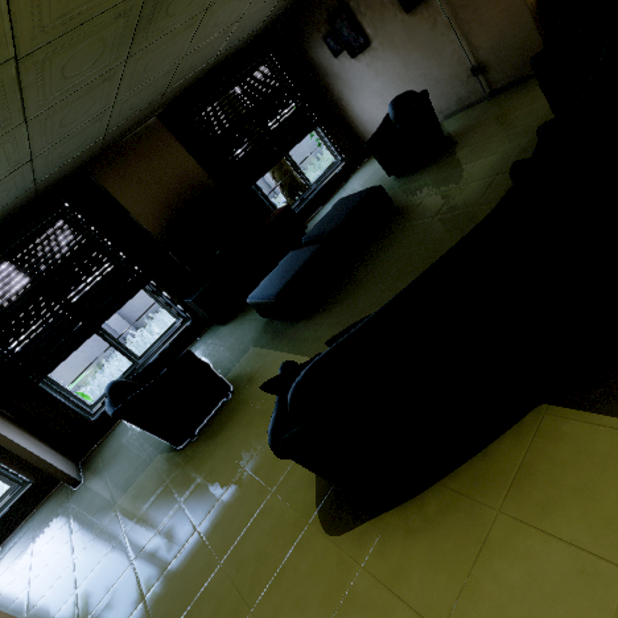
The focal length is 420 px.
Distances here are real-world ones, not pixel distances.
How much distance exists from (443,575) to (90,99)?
15.1ft

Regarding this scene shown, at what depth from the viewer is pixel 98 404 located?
21.0ft

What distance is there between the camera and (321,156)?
14.9m

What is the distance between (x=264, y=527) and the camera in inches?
104

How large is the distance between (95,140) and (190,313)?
271 cm

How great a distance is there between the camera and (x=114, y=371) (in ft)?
35.7

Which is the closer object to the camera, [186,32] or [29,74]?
[29,74]

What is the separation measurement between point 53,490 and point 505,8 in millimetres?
8659

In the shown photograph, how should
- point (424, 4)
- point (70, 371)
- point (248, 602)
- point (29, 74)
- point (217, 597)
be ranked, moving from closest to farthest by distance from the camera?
point (248, 602) → point (217, 597) → point (29, 74) → point (424, 4) → point (70, 371)

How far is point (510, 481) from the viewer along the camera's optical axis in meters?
1.75

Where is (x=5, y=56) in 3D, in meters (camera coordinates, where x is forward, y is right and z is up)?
(2.52, -1.64, 1.39)

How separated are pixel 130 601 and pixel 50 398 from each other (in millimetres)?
3876

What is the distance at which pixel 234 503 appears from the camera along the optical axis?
3035 millimetres

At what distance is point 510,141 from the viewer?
4.41 metres

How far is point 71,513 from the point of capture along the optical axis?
5023 millimetres

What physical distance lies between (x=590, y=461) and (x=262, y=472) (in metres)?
2.16

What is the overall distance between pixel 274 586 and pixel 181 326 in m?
5.13

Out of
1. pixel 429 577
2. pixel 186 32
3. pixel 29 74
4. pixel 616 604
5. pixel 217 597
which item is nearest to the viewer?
pixel 616 604

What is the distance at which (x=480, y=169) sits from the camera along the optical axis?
4.41 meters

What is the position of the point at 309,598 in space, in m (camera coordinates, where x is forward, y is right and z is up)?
(2.04, 0.02, -1.40)

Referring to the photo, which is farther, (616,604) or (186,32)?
(186,32)

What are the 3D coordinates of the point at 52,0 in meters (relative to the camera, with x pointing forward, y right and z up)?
(2.37, -1.32, 1.61)

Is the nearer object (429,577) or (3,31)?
(429,577)
